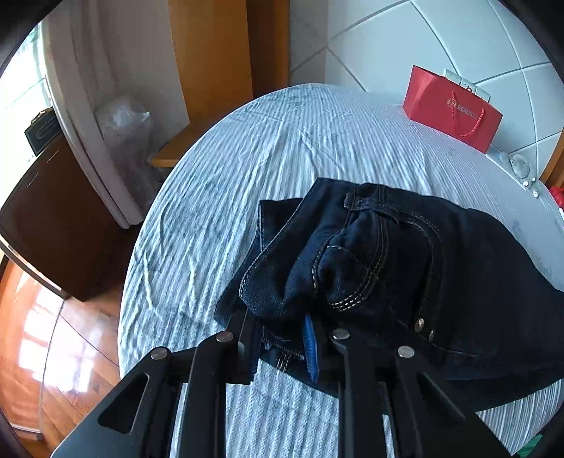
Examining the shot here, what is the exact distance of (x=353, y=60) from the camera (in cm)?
54.8

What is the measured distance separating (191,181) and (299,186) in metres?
0.140

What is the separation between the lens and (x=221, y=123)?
361mm

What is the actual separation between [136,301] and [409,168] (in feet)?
1.299

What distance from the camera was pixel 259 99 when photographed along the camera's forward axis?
43.0cm

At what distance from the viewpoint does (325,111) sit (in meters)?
0.385

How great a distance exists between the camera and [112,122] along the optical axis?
642 mm

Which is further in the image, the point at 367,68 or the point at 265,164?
the point at 367,68

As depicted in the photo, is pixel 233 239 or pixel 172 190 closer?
pixel 233 239

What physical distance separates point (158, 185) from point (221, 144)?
3.101 ft

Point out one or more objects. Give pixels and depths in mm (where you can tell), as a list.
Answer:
- red paper bag [453, 109]
- light blue striped bedsheet [247, 169]: 271 mm

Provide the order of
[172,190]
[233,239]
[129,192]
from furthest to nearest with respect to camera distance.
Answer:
[129,192], [172,190], [233,239]

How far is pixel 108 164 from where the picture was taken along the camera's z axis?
2.529ft

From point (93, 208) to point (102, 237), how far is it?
0.655ft

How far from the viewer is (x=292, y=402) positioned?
12.8cm

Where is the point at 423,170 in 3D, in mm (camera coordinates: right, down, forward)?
(231, -111, 278)

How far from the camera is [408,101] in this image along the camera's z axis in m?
0.403

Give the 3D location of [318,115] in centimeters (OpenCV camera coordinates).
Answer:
(7.7, -24.4, 37.2)
